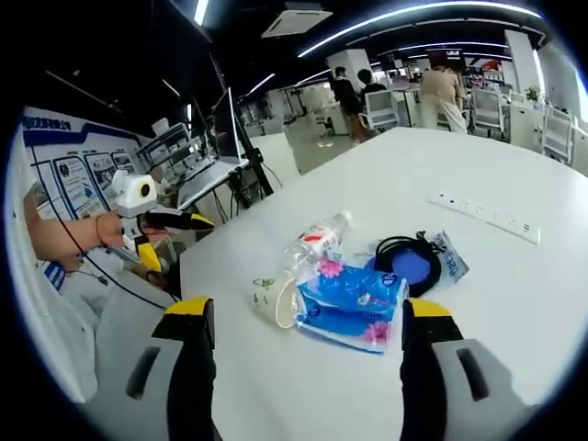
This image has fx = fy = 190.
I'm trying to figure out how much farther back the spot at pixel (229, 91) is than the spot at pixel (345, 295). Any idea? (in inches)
~9.8 inches.
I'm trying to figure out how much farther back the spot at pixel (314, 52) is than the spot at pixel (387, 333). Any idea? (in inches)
~153.2 inches.
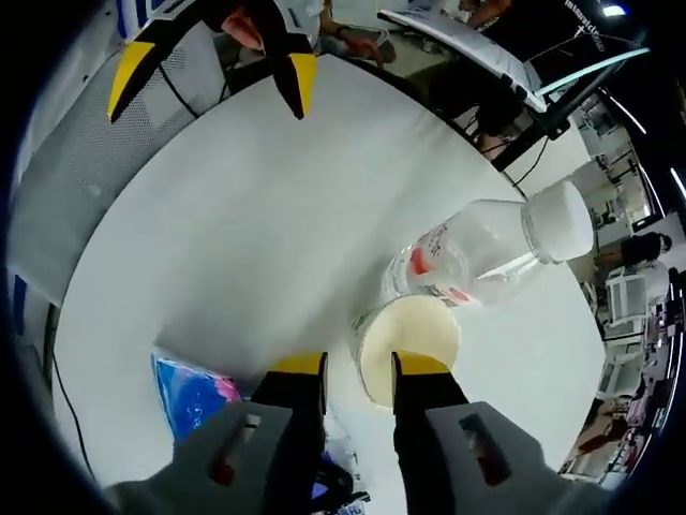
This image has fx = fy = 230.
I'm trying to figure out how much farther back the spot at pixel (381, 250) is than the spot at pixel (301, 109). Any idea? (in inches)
~4.0 inches.
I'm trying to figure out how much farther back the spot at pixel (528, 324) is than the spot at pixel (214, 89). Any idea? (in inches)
~1.4 inches.
